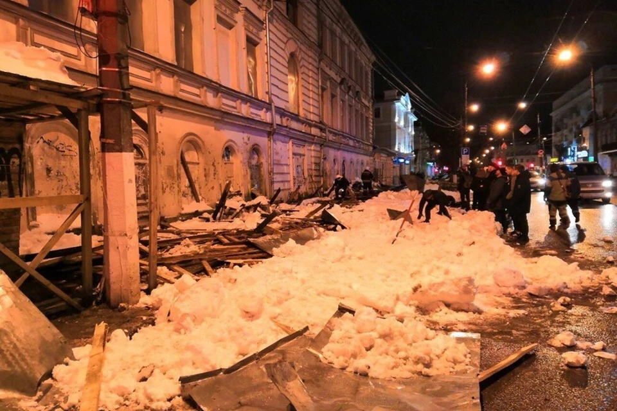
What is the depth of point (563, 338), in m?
4.434
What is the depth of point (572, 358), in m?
3.955
